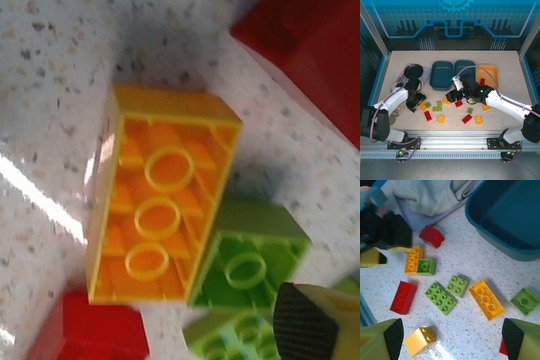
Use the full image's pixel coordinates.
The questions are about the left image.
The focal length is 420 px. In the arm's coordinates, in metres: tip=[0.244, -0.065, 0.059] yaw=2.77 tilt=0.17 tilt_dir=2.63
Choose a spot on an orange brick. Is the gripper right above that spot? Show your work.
Orange brick: at (162, 210)
Going straight down, the gripper lands at: (105, 218)
Offset right in the image ≈ 0.016 m
Offset up in the image ≈ 0.002 m
Image right, in the arm's axes = (cos(yaw), sin(yaw)) = (cos(2.77), sin(2.77)) = (-0.932, 0.363)
Image up, in the arm's axes = (-sin(yaw), cos(yaw)) = (-0.363, -0.932)
Move = offset right · image right + offset up · image up = 0.016 · (-0.932, 0.363) + 0.002 · (-0.363, -0.932) = (-0.016, 0.004) m
Goal = tip + move = (0.244, -0.065) + (-0.016, 0.004) = (0.228, -0.061) m
Length of the move = √((-0.016)² + 0.004²) = 0.016 m
Lined up (within 0.02 m)? 0.016 < 0.02, so yes
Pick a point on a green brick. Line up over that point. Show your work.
Green brick: at (248, 261)
Going straight down, the gripper lands at: (105, 218)
Offset right in the image ≈ 0.045 m
Offset up in the image ≈ -0.021 m
Image right, in the arm's axes = (cos(yaw), sin(yaw)) = (cos(2.77), sin(2.77)) = (-0.932, 0.363)
Image up, in the arm's axes = (-sin(yaw), cos(yaw)) = (-0.363, -0.932)
Move = offset right · image right + offset up · image up = 0.045 · (-0.932, 0.363) + (-0.021) · (-0.363, -0.932) = (-0.034, 0.036) m
Goal = tip + move = (0.244, -0.065) + (-0.034, 0.036) = (0.210, -0.029) m
Length of the move = √((-0.034)² + 0.036²) = 0.050 m
Lined up already (within 0.02 m)? 0.050 ≥ 0.02, so no
